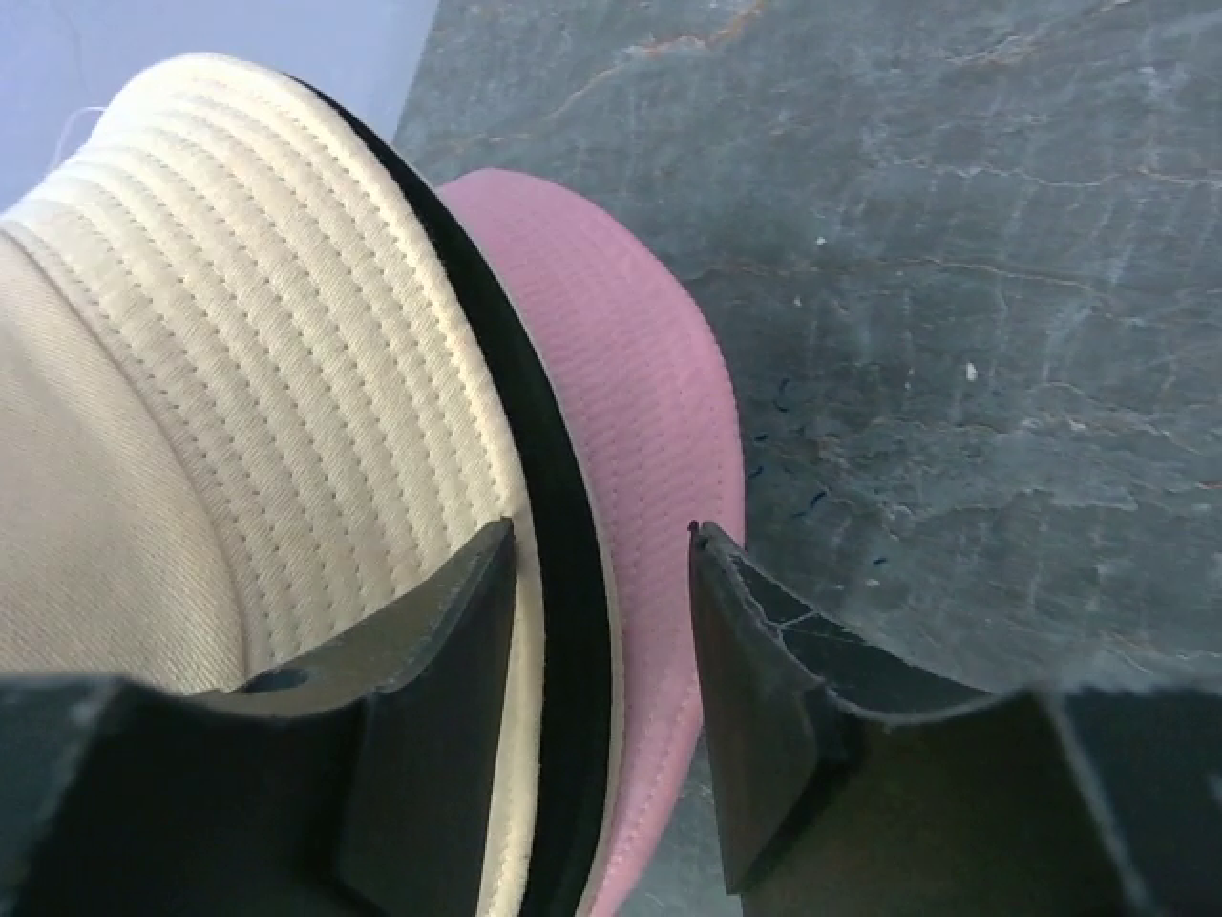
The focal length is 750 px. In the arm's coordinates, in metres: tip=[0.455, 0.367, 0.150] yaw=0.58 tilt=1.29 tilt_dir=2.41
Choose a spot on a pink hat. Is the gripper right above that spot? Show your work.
Pink hat: at (631, 344)
Going straight down, the gripper lands at: (601, 545)
Offset right in the image ≈ -0.004 m
Offset up in the image ≈ 0.050 m
Image right, in the arm's axes = (cos(yaw), sin(yaw)) = (cos(0.58), sin(0.58)) = (0.836, 0.548)
Image up, in the arm's axes = (-sin(yaw), cos(yaw)) = (-0.548, 0.836)
Move = offset right * image right + offset up * image up = -0.004 * (0.836, 0.548) + 0.050 * (-0.548, 0.836) = (-0.031, 0.040) m
Goal = tip + move = (0.455, 0.367) + (-0.031, 0.040) = (0.424, 0.407) m
Distance to move = sqrt((-0.031)^2 + 0.040^2) = 0.051 m
Lined up (within 0.02 m)? 0.051 >= 0.02, so no
